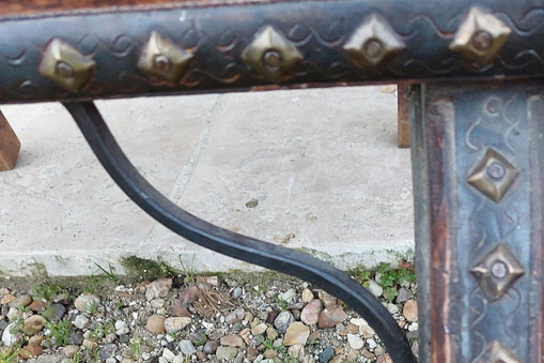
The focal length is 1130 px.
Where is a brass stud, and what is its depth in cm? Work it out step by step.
Location: (272, 55)
Opposite edges: (250, 44), (295, 65)
Apparent size = sqrt((295 - 250)**2 + (65 - 44)**2) = 50 px
Actual size ~ 2.5 cm
Distance from the camera = focal length * actual size / apparent size = 1130 * 2.5 / 50 = 56.5 cm
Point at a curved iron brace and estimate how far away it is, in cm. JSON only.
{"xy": [244, 243], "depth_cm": 68.4}
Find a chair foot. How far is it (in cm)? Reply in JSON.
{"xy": [479, 341], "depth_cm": 59.2}
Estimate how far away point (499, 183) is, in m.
0.584
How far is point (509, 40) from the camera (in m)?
0.555
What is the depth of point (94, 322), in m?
1.187
